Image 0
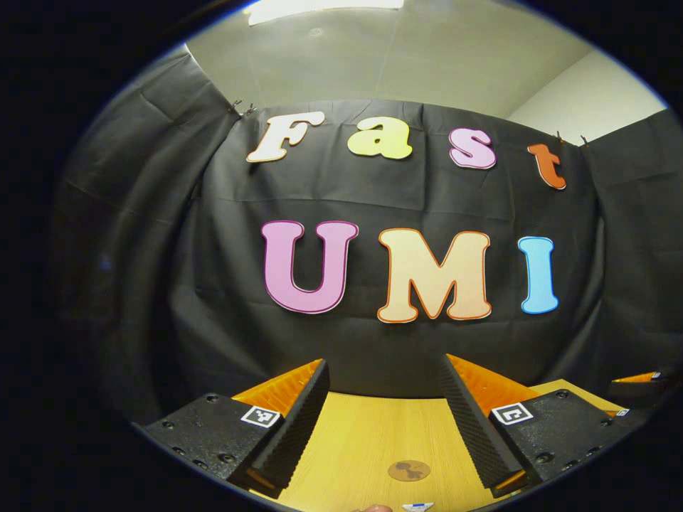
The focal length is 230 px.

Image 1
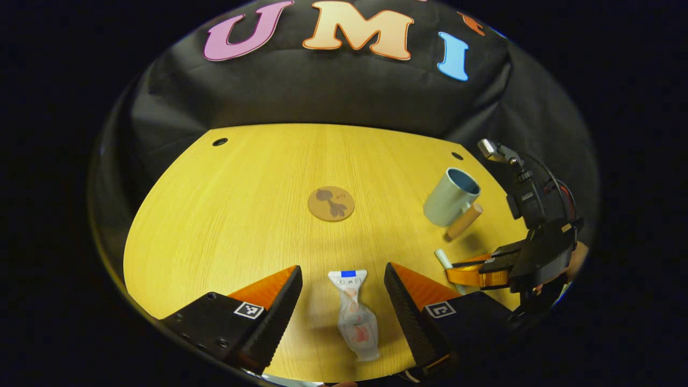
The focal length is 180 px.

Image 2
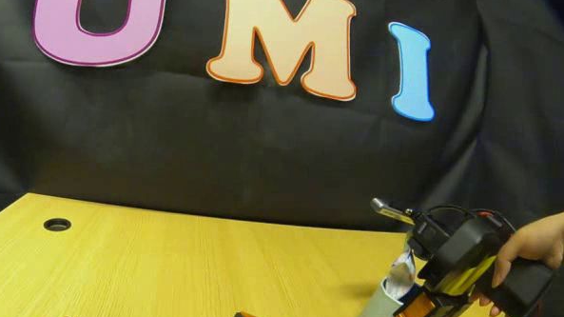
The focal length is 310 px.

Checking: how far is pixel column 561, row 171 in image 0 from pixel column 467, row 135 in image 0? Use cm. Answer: Around 43.5 cm
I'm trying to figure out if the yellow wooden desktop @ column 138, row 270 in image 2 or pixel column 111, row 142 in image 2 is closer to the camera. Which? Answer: The yellow wooden desktop @ column 138, row 270 in image 2
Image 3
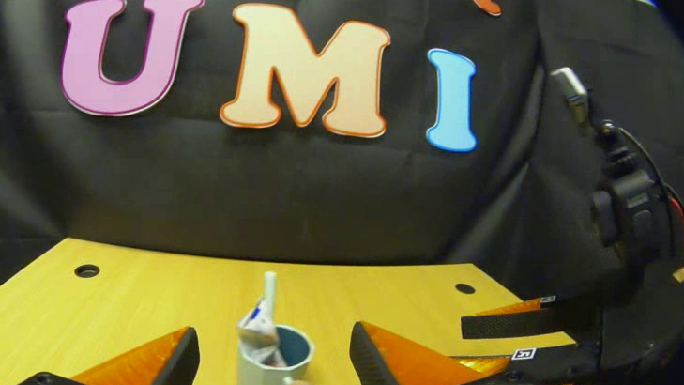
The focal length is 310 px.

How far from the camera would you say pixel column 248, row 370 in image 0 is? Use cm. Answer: Around 65.9 cm
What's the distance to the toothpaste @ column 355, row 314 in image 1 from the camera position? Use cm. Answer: Around 15.2 cm
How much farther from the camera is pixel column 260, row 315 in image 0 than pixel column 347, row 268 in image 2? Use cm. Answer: 11.4 cm
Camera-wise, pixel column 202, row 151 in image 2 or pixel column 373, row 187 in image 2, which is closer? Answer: Pixel column 202, row 151 in image 2
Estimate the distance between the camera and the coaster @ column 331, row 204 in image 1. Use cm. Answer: Around 29.1 cm
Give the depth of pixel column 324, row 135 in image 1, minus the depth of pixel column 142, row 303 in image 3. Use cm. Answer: 11.9 cm
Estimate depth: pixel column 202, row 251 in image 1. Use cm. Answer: Around 18.6 cm
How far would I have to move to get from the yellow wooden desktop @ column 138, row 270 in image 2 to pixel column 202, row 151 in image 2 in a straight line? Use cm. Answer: Around 30.7 cm
